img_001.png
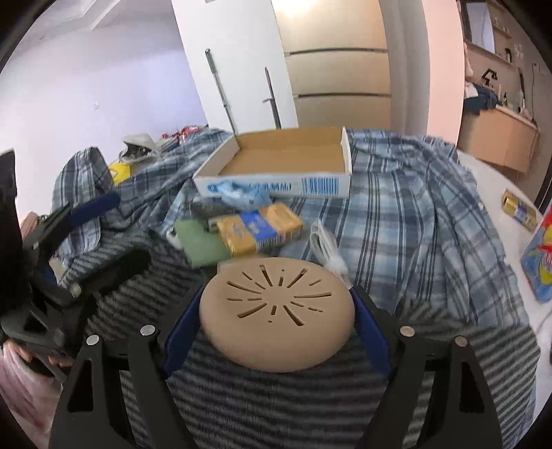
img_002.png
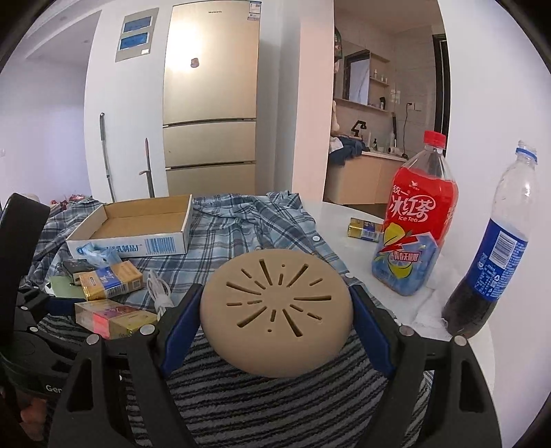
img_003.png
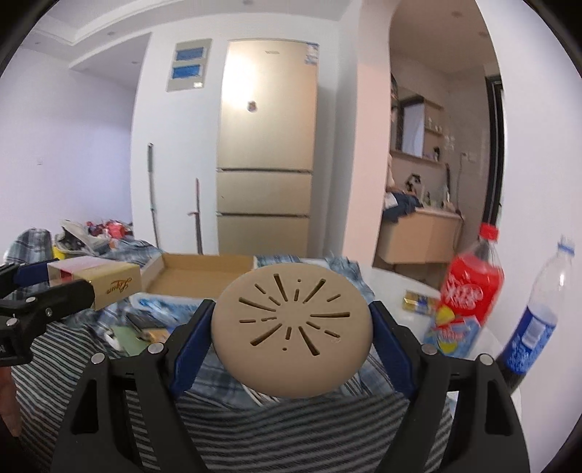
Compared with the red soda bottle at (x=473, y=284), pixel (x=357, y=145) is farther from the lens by 39.7 in.
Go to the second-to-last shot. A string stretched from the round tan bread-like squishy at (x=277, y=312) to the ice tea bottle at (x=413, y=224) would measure 8.2 in.
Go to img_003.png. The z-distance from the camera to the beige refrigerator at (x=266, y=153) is 44.4 in.
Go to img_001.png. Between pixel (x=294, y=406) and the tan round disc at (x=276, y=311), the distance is 3.1 in.
